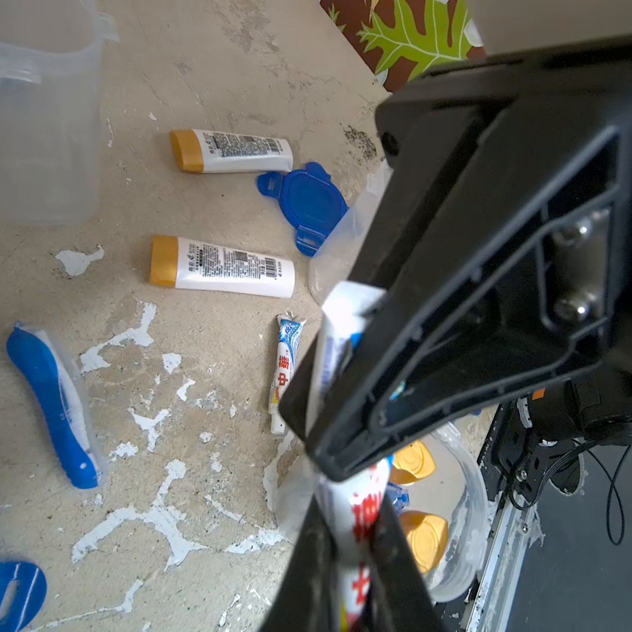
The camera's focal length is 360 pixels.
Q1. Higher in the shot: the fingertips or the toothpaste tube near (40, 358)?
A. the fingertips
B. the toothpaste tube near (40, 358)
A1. B

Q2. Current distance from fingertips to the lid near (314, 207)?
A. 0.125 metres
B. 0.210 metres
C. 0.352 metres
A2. C

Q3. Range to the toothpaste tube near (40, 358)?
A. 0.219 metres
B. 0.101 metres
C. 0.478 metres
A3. A

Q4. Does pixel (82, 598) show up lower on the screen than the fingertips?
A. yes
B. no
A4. A

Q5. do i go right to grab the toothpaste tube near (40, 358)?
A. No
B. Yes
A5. A

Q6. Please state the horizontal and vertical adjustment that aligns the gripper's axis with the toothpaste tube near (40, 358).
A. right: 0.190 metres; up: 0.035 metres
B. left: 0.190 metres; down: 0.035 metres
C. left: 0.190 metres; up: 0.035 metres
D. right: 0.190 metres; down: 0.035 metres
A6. B

